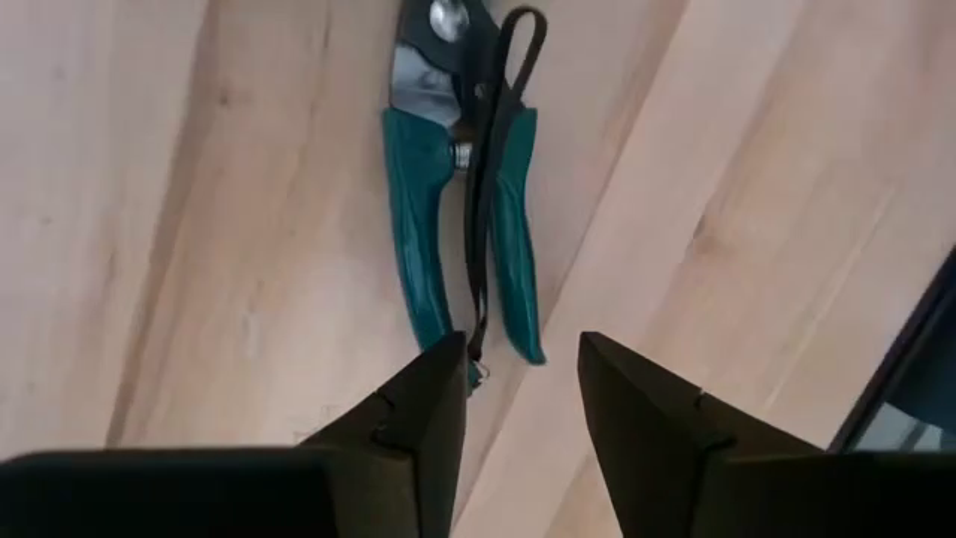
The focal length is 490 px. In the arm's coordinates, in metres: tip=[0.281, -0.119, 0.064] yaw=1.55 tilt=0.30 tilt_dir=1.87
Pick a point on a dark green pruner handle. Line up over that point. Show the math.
Dark green pruner handle: at (510, 218)
Where the gripper would land: (457, 279)
Offset right in the image ≈ 0.016 m
Offset up in the image ≈ 0.023 m
Image right, in the arm's axes = (cos(yaw), sin(yaw)) = (cos(1.55), sin(1.55)) = (0.021, 1.000)
Image up, in the arm's axes = (-sin(yaw), cos(yaw)) = (-1.000, 0.021)
Move = offset right × image right + offset up × image up = 0.016 × (0.021, 1.000) + 0.023 × (-1.000, 0.021) = (-0.023, 0.016) m
Goal = tip + move = (0.281, -0.119) + (-0.023, 0.016) = (0.258, -0.103) m
Distance to move = √((-0.023)² + 0.016²) = 0.028 m
Lined up to begin with (within 0.02 m)? 0.028 ≥ 0.02, so no
